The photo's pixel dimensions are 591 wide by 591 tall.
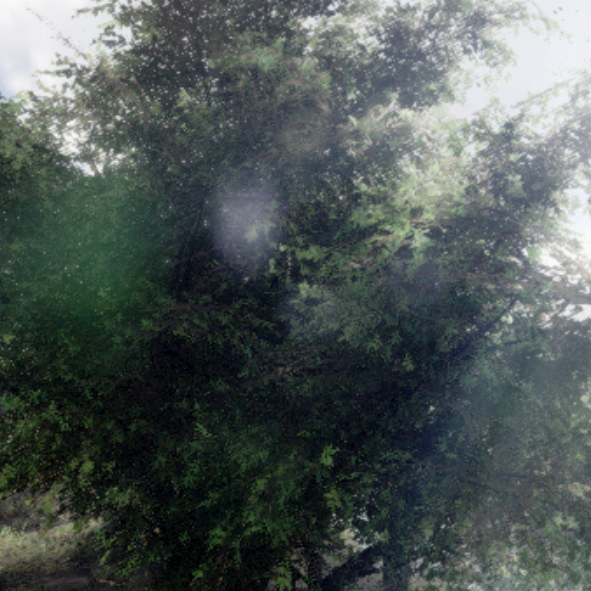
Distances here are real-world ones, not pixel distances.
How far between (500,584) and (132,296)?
44.8m

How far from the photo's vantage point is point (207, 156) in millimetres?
3535

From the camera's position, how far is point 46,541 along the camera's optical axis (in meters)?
18.6

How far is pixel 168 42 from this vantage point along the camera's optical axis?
5.19m

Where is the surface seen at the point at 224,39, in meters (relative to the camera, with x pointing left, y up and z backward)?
(0.82, 3.07, -6.26)

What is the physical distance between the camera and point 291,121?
3.57 metres

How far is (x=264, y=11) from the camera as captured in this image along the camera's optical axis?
6117 millimetres

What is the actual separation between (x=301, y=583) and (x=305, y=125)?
49.7 feet

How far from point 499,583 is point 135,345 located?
148 feet

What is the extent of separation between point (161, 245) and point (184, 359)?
2.87 ft

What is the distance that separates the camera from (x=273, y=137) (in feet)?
11.5

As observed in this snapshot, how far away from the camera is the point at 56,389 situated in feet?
16.0

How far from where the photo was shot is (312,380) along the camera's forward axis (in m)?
3.18

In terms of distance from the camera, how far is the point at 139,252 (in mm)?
3834

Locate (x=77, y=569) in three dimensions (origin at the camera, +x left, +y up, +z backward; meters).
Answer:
(5.42, -6.67, -16.62)

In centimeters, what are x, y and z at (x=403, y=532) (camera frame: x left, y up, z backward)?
(-94, -189, -504)
